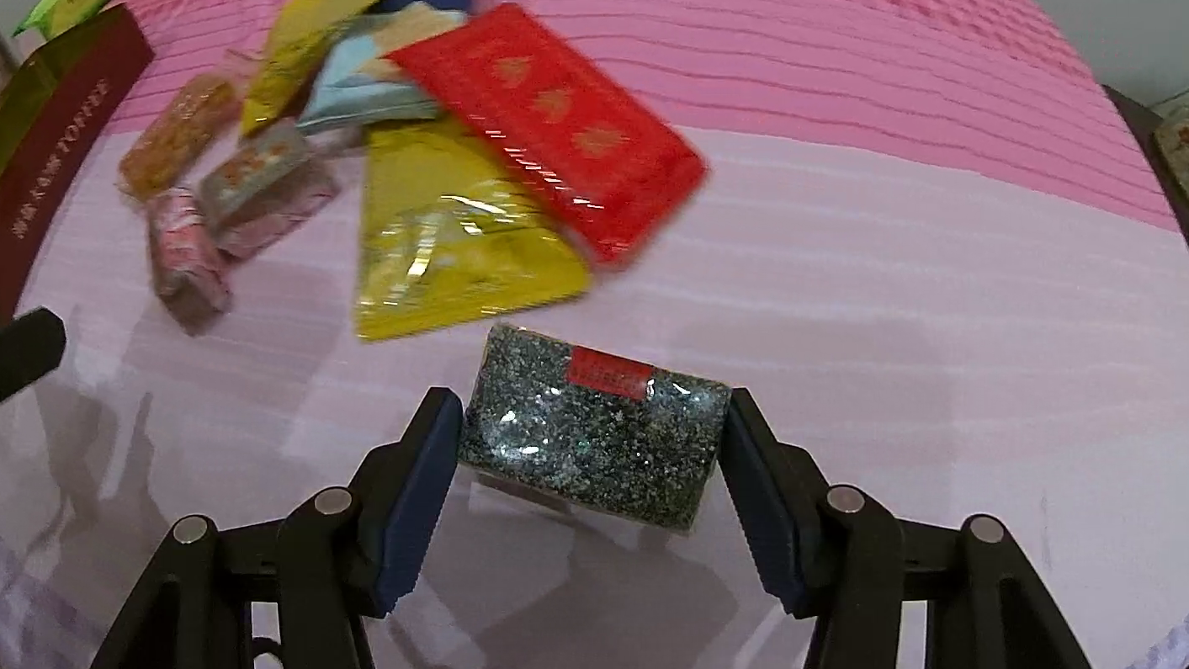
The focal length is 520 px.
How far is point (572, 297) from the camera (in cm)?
16.1
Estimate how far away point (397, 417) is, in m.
0.140
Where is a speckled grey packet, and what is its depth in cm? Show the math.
Pixel: (606, 432)
Opposite edges: (572, 500), (612, 355)
Span in the image = sqrt((612 - 572)^2 + (500 - 355)^2) = 150 px
Actual span: about 3.3 cm
Depth = focal length * actual span / span in the image = 520 * 3.3 / 150 = 11.4 cm
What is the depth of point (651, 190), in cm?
16.4
